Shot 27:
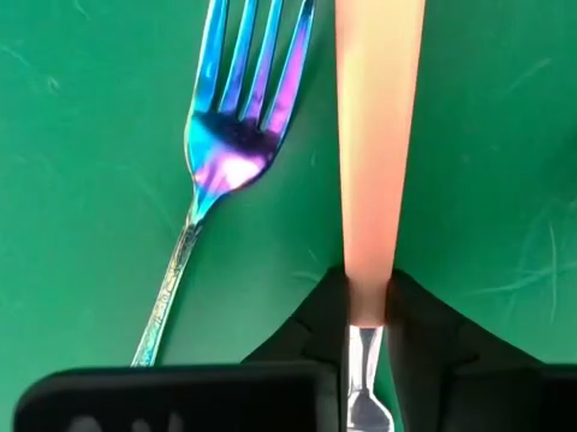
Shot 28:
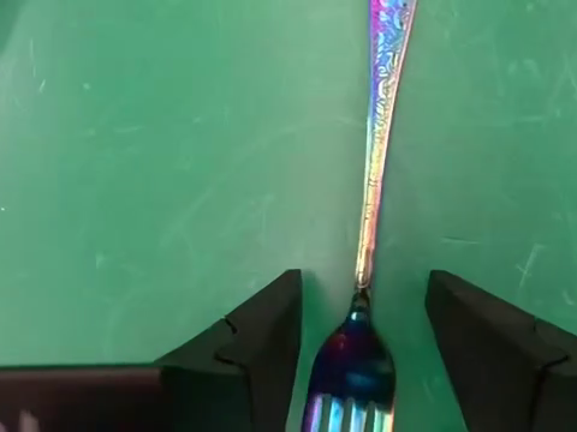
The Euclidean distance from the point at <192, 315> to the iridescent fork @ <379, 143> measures 7cm.
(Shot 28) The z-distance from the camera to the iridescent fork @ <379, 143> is 10cm.
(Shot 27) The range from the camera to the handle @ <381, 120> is 8cm.
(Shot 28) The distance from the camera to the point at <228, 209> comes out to 11cm.
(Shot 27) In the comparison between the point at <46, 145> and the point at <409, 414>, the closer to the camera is the point at <409, 414>.
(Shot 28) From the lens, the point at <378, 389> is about 9cm away.
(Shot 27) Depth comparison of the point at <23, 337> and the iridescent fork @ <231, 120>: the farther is the point at <23, 337>.
